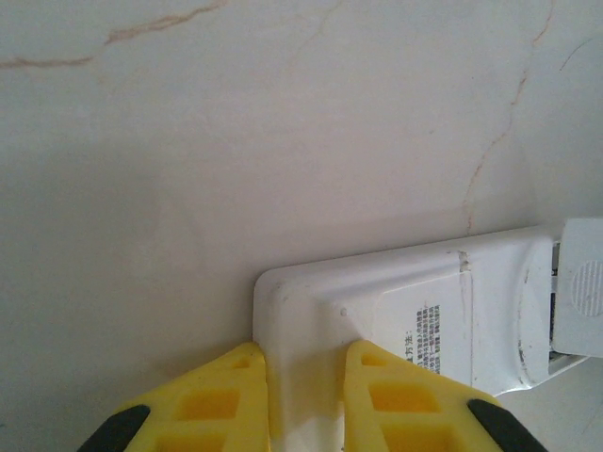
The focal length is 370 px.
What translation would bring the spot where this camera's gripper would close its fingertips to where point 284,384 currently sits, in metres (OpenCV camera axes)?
(-0.006, 0.001, -0.011)

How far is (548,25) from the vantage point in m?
0.149

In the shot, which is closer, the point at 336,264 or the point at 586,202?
the point at 336,264

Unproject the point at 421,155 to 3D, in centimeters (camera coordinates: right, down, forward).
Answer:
(3.9, -2.3, 12.0)

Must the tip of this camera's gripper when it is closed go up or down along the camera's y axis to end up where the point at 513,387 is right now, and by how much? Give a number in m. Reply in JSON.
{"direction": "down", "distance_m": 0.020}

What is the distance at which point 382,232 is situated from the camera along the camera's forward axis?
0.114 m

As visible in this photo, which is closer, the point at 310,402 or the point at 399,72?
the point at 310,402

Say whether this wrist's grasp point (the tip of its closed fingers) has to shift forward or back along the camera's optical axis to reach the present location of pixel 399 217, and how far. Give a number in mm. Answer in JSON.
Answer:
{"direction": "forward", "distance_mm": 23}

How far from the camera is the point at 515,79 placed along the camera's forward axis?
0.141 m

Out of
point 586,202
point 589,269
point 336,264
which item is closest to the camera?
point 336,264

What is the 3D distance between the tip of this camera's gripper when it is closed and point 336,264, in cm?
2.6

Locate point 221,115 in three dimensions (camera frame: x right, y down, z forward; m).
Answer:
(-0.019, -0.026, 0.087)

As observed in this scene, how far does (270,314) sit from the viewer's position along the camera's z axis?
0.274ft

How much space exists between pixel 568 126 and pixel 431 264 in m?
0.115

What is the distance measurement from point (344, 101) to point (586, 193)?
0.146 metres

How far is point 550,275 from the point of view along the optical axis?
130mm

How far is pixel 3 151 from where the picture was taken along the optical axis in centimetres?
6.7

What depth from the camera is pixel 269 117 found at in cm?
9.3

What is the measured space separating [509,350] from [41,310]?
0.132m

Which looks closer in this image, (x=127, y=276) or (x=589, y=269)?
(x=127, y=276)

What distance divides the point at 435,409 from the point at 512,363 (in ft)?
0.251

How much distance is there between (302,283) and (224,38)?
0.060 meters

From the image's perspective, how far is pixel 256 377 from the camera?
74mm

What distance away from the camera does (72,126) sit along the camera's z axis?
0.072 m

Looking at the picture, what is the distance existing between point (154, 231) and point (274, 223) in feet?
0.096

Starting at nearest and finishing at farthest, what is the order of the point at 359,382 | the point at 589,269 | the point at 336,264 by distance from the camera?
the point at 359,382, the point at 336,264, the point at 589,269

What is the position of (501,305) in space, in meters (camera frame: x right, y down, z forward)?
(0.064, 0.026, 0.119)
